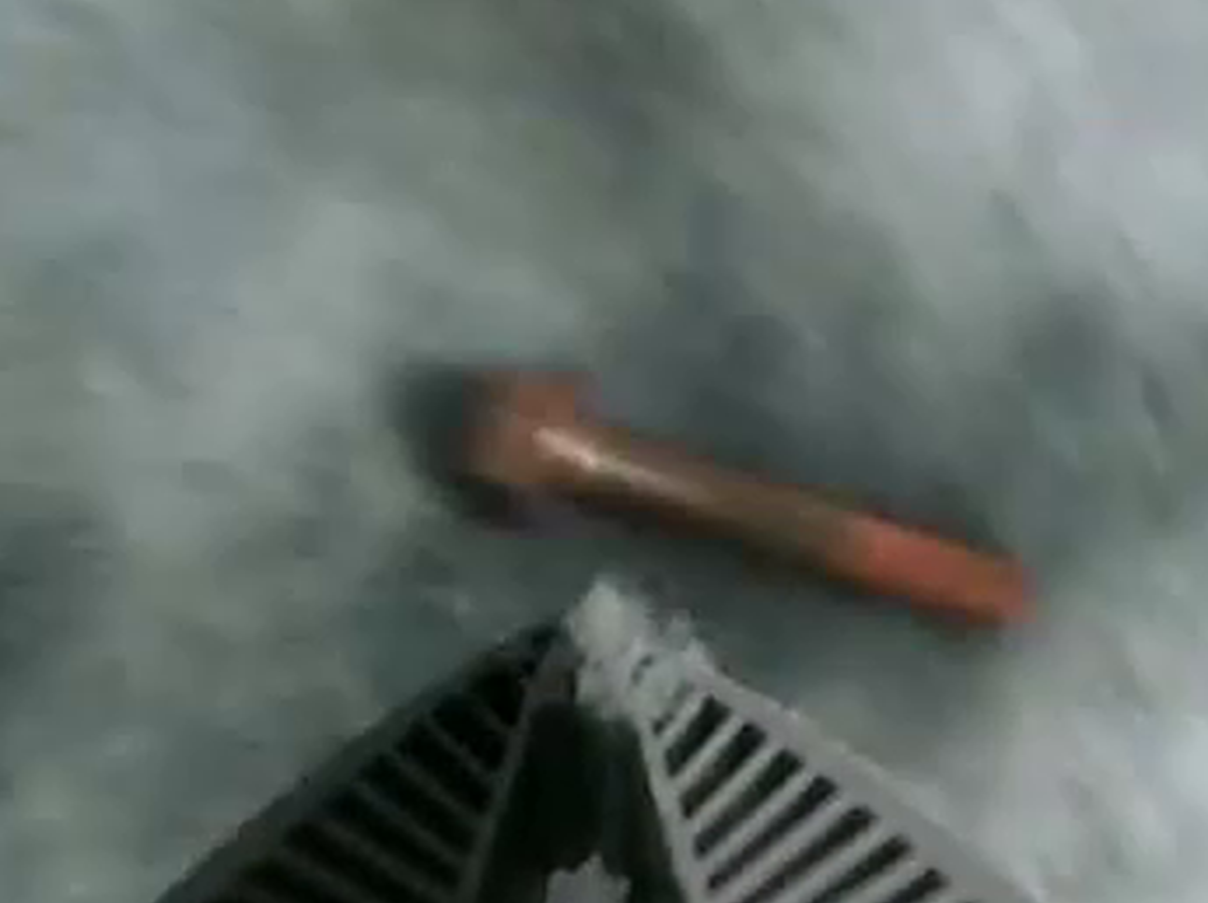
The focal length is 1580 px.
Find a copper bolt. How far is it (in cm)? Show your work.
Position in the image: (533, 442)
Edge pixels: (475, 418), (1021, 569)
Apparent size = sqrt((1021 - 475)**2 + (569 - 418)**2) = 566 px
Physical size ~ 7.2 cm
Distance = focal length * physical size / apparent size = 1580 * 7.2 / 566 = 20.1 cm
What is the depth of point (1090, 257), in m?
0.217
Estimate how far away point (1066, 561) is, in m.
0.208
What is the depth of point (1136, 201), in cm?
22.1
